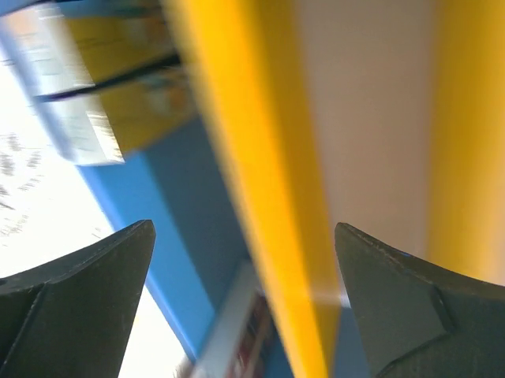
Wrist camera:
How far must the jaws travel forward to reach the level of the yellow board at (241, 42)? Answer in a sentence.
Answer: Along where the gripper points, the separation between its tips and the yellow board at (241, 42) is 4 inches.
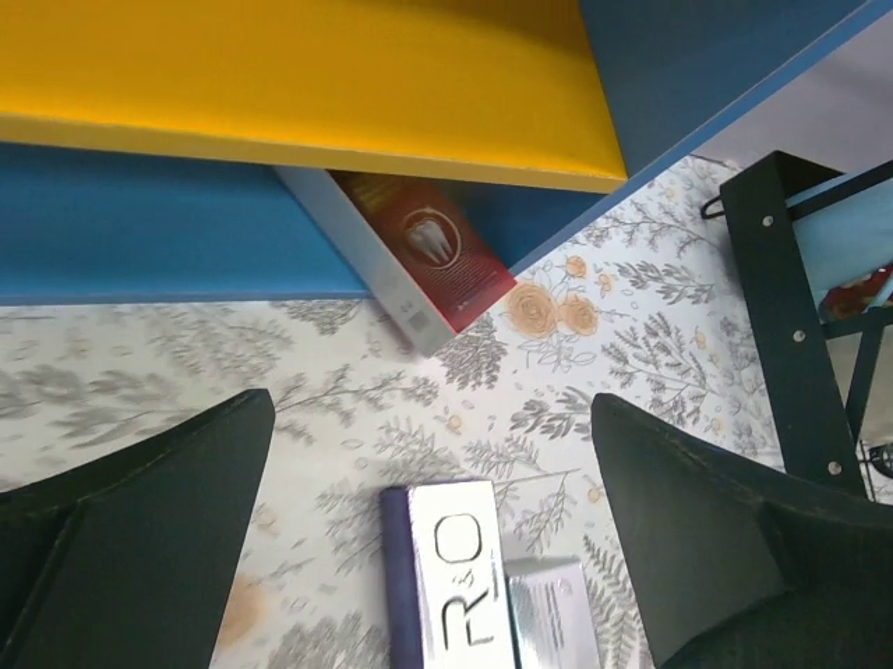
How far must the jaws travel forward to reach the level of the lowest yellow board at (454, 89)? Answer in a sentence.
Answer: Along where the gripper points, the separation between its tips and the lowest yellow board at (454, 89) is 5 inches.
